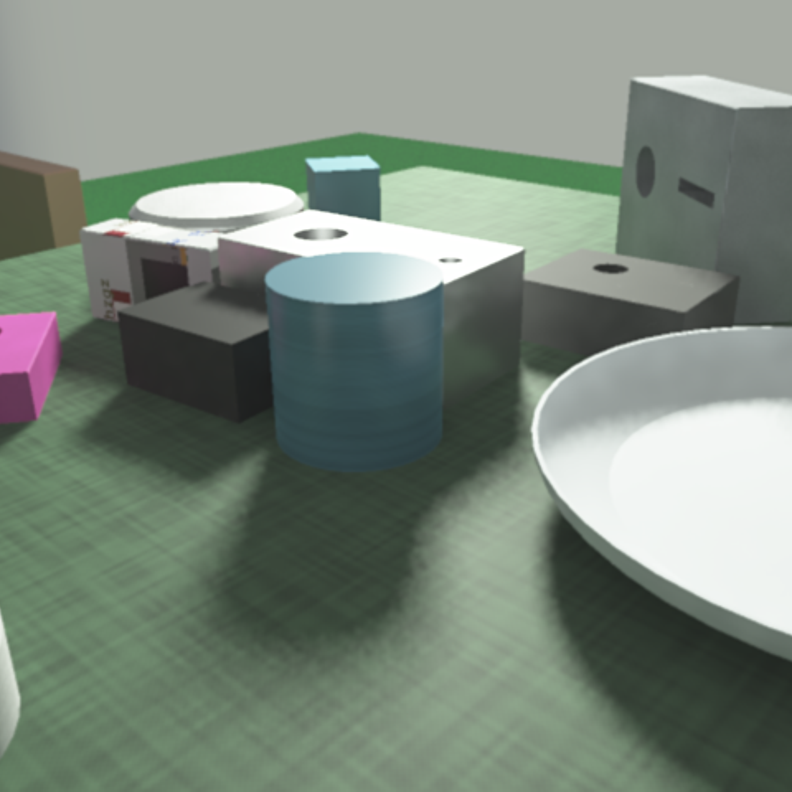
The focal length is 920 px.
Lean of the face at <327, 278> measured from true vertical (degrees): 90
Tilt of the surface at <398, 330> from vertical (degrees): 0
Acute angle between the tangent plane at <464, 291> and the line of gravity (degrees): 0
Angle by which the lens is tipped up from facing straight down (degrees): 66
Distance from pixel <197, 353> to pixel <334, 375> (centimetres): 7
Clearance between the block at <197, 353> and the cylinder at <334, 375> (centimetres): 1
